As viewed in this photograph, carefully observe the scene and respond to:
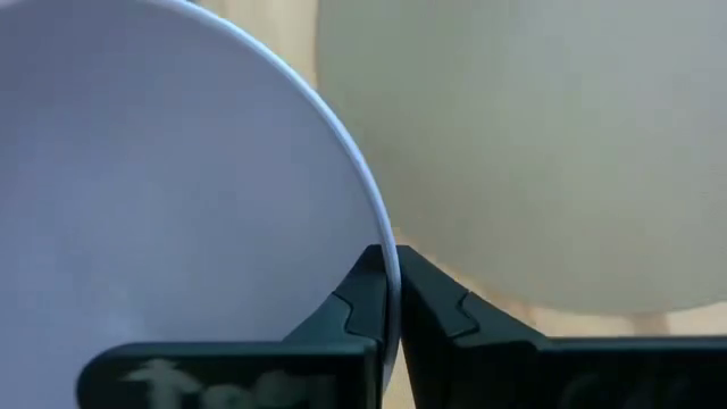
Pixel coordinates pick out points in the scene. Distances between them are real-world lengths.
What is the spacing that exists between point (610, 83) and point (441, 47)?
0.369 ft

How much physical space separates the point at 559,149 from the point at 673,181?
2.73 inches

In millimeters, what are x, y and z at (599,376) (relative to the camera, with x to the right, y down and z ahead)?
(22, 16, 34)

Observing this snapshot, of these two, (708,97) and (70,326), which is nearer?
(70,326)

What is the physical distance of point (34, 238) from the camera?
0.14 metres

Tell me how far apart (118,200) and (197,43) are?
65 mm

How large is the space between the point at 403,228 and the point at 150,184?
0.546 feet

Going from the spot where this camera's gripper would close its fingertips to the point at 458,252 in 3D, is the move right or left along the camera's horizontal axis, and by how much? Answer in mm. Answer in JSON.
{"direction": "right", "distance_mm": 55}

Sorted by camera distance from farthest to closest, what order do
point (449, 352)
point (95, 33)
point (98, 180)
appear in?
1. point (98, 180)
2. point (95, 33)
3. point (449, 352)

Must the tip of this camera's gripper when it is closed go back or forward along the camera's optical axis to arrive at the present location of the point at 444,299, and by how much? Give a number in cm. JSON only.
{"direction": "back", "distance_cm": 3.8}

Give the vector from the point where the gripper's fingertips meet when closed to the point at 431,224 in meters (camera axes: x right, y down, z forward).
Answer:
(0.037, -0.002, 0.145)

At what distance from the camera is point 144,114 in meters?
0.12

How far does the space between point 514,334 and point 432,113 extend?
0.710ft

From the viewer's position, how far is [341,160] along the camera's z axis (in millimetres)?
113

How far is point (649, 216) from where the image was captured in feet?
0.75

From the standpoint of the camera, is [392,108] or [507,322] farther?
[392,108]

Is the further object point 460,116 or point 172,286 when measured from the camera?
point 460,116

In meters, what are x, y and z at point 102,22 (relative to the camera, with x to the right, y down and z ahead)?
(-0.077, -0.053, 0.108)

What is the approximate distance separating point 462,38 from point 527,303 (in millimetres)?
185

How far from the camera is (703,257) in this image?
0.22 m

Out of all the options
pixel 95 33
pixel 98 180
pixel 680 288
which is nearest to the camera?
pixel 95 33

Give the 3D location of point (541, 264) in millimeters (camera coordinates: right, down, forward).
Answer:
(117, 41, 240)

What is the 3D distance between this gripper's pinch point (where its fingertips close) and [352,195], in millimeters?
25

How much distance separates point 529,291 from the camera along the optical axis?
0.24 m

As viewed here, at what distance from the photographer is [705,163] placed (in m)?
0.23

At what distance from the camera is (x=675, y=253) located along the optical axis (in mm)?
226

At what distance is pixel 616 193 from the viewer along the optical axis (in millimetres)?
234
